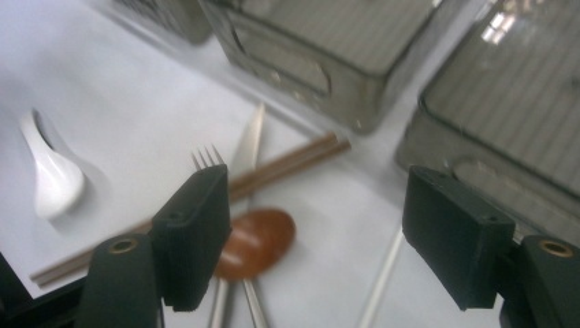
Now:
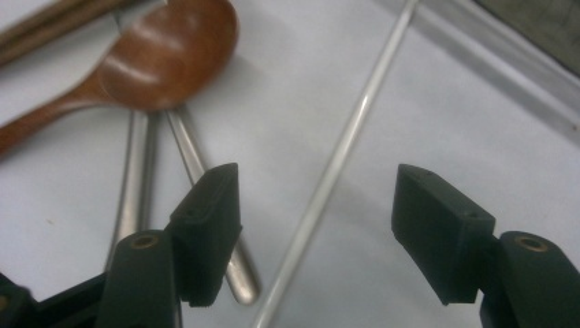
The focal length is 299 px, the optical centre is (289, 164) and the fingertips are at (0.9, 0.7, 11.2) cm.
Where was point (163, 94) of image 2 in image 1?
[241, 269]
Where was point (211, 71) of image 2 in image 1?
[276, 256]
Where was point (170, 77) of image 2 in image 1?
[247, 258]
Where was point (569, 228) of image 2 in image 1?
out of view
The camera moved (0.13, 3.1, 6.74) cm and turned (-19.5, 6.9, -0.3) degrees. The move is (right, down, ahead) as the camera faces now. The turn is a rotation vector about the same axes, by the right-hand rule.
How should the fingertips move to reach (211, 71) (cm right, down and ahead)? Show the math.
Match in image 1: (276, 256)
Lens distortion: small
Without the rotation = (276, 256) rotated by (19.5, -6.9, 0.3) degrees = (240, 152)
Shift in y = 152 − 71 = 81 px
Pixels from centre = 152 − 164 = -12 px
Depth = (focal length × move down − pixels from centre × move ahead) / shift = (299 × 3.1 − (-12) × 6.74) / 81 = (926.9 − (-80.88)) / 81 = 1007.78 / 81 = 12.4 cm
Right of the camera = (x − centre x) × depth / focal length = (211 − 289) × 12.4 / 299 = -3.2 cm
Down from the camera = (y − centre y) × depth / focal length = (71 − 164) × 12.4 / 299 = -3.9 cm
From the fingertips = (right, down, depth) − fingertips = (-3.2, -3.9, 12.4) − (0.9, 0.7, 11.2) = (-4.1, -4.6, 1.2) cm
Is that point where the fingertips would close? no
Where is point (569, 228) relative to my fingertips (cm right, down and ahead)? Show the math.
Match in image 1: out of view, so can't triangulate
Estimated depth ≈ 13.6 cm
Right of the camera ≈ 12.9 cm
Down from the camera ≈ 3.0 cm
From the fingertips = (right, down, depth) − fingertips = (12.9, 3.0, 13.6) − (0.9, 0.7, 11.2) = (12.0, 2.3, 2.4) cm
Is that point where the fingertips would close? no
